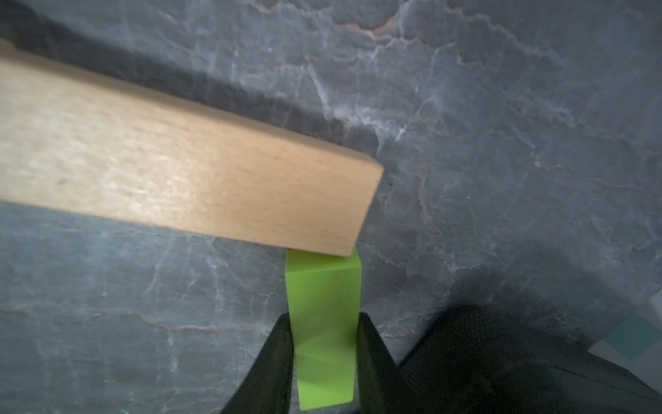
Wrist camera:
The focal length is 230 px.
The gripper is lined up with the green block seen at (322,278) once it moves 0.1 cm to the left and 3.2 cm up.
